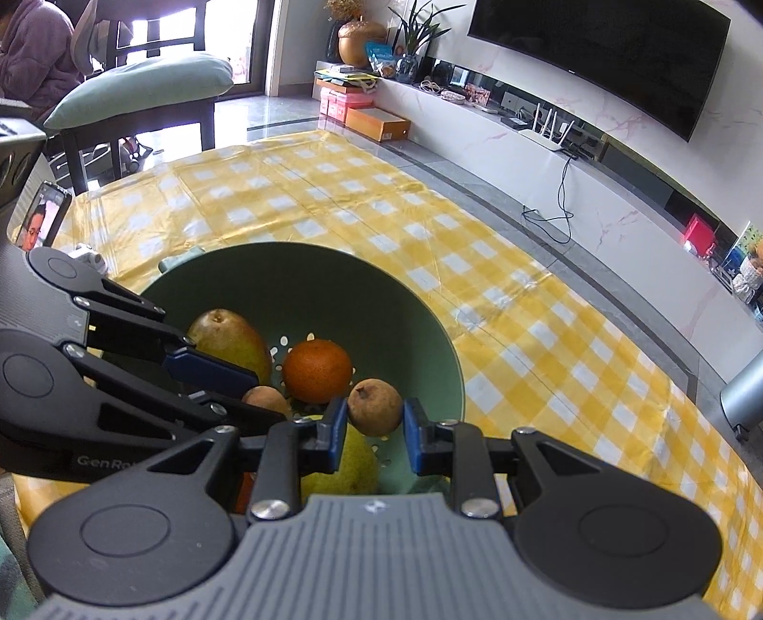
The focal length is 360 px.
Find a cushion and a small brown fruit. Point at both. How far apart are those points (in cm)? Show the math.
Cushion: pixel (168, 80), depth: about 55.0 cm
Small brown fruit: pixel (266, 397), depth: about 17.2 cm
Gap across the image: about 69.2 cm
Depth gap = 55.0 - 17.2 = 37.8 cm
Total distance = sqrt(gap across the image^2 + depth gap^2) = sqrt(69.2^2 + 37.8^2) = 78.9 cm
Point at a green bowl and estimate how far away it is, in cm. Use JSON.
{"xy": [292, 291], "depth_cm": 24.9}
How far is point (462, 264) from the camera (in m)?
0.389
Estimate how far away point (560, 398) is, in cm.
28.6
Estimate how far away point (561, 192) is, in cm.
132.8
